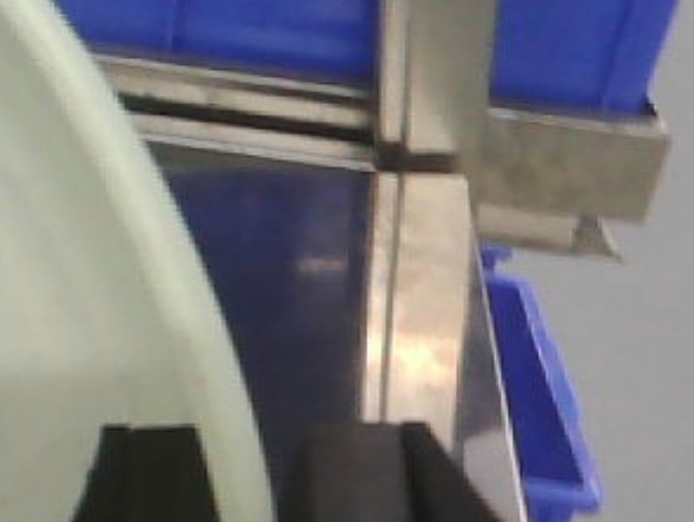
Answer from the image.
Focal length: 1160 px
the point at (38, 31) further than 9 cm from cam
Yes.

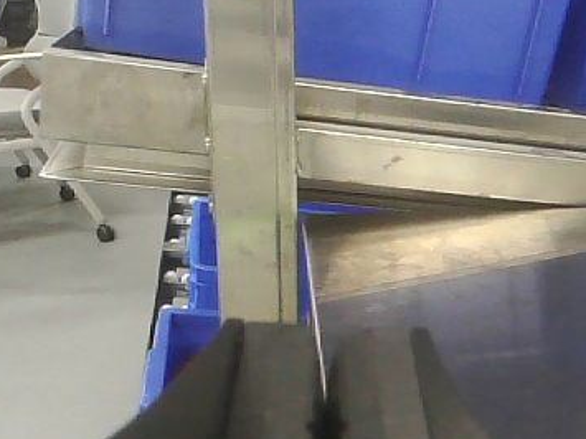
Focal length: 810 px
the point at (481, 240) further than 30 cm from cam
Yes.

